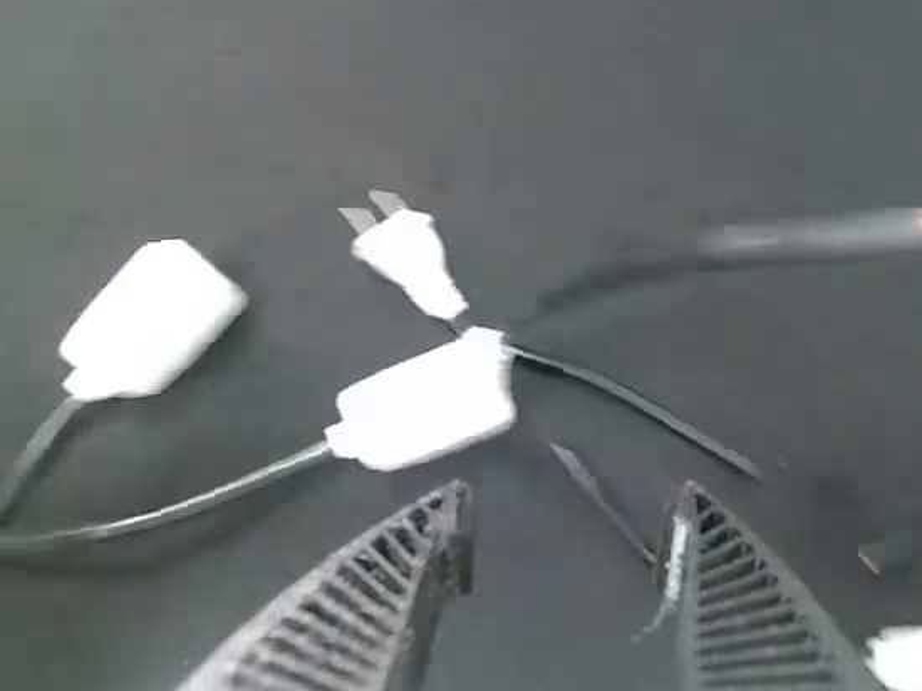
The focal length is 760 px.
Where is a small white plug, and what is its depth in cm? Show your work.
Position in the image: (161, 311)
Opposite edges: (80, 398), (206, 262)
Size in pixels = sqrt((206 - 80)^2 + (398 - 262)^2) = 185 px
Actual size: about 6.5 cm
Depth = focal length * actual size / size in pixels = 760 * 6.5 / 185 = 26.7 cm
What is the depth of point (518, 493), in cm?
26.1
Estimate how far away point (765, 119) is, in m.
0.289
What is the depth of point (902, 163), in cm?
28.6
